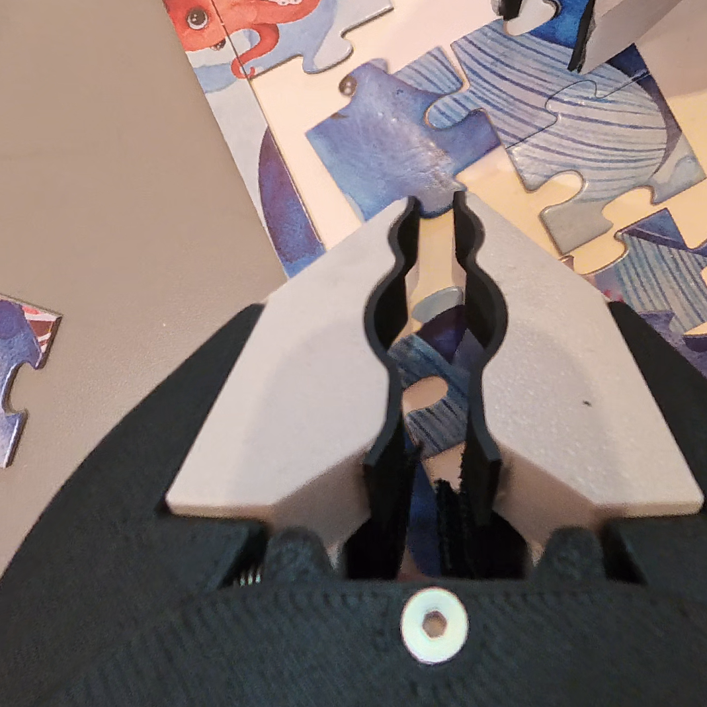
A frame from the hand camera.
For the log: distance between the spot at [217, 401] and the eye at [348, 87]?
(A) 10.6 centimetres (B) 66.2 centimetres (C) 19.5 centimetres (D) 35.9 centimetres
(A)
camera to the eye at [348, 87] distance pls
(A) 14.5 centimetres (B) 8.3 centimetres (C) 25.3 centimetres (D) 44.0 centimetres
(A)
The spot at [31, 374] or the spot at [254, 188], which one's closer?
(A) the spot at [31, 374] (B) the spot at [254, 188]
(B)
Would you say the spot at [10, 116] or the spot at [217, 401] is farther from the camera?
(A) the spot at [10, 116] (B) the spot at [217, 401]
(A)
